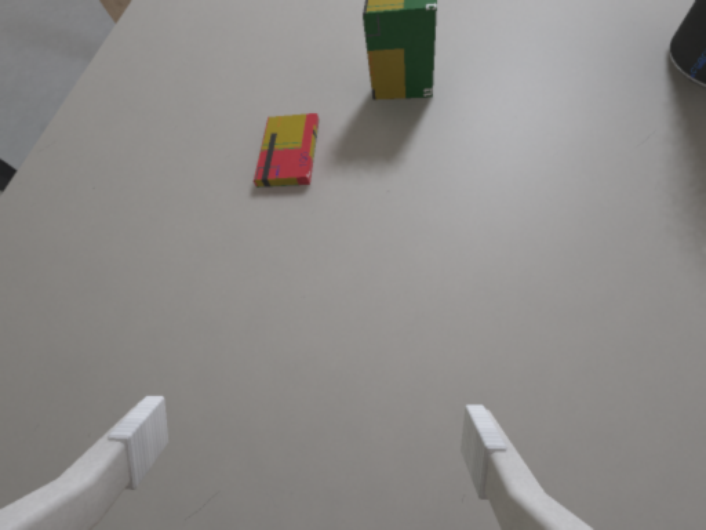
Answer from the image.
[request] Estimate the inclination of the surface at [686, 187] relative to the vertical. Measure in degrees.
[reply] 90
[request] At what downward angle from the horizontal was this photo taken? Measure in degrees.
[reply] 62
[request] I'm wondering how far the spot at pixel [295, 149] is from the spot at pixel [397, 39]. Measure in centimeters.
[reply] 9
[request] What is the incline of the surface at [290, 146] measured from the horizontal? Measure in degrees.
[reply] 0
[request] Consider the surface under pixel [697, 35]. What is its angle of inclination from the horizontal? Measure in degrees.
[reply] 90
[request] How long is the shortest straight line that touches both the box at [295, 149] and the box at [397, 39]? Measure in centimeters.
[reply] 4
